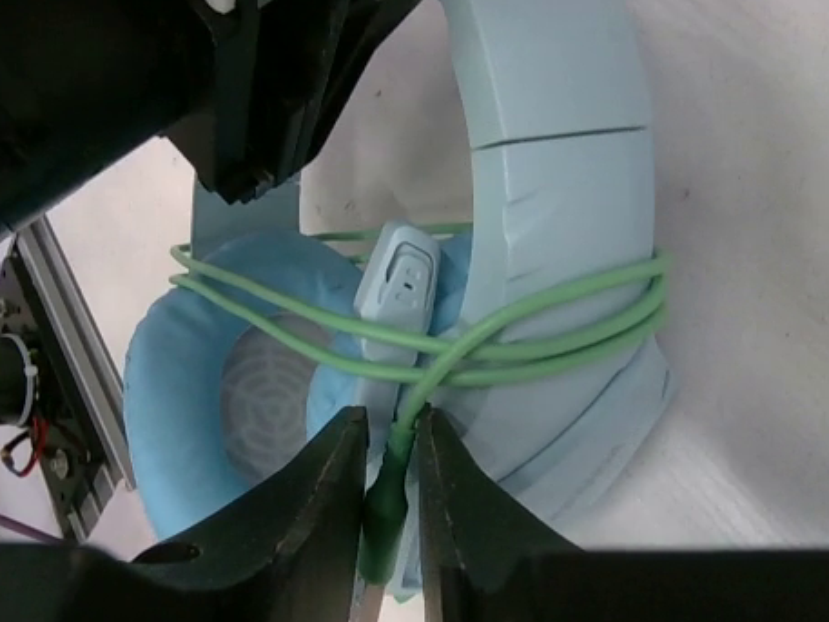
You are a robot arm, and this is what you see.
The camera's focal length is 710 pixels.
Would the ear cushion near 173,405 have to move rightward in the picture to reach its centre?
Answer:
Yes.
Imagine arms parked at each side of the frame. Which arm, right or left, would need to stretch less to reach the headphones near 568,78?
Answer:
Right.
